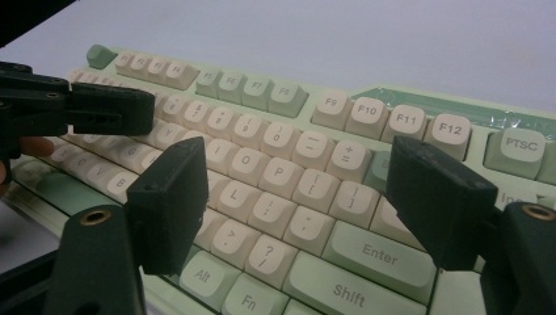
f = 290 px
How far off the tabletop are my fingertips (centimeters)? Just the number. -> 5.1
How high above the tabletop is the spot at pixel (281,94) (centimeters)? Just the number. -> 3.8
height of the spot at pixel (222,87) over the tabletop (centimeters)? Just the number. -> 3.7
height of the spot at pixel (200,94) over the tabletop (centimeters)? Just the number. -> 2.9
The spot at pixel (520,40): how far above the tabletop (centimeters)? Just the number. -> 0.0
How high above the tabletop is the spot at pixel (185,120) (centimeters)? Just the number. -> 3.2
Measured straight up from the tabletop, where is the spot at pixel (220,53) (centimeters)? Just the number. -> 0.0
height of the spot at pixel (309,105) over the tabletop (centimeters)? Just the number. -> 2.9
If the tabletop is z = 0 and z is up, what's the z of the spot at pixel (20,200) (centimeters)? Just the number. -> 2.2
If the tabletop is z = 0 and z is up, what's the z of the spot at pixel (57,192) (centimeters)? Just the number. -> 2.7
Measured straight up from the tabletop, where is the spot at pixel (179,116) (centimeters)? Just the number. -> 3.2
